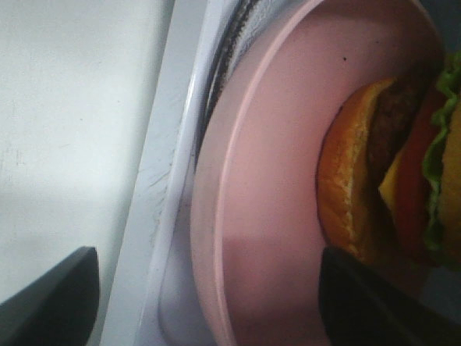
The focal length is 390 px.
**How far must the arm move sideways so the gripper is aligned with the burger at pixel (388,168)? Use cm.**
Laterally, the burger at pixel (388,168) lies away from the gripper tips by 8.1cm to the right.

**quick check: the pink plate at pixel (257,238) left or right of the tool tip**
Relative to the gripper, the pink plate at pixel (257,238) is on the right.

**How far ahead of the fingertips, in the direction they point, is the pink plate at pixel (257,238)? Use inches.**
The gripper's remaining advance to be level with the pink plate at pixel (257,238) is 2.5in.

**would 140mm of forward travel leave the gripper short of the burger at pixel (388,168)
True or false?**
false

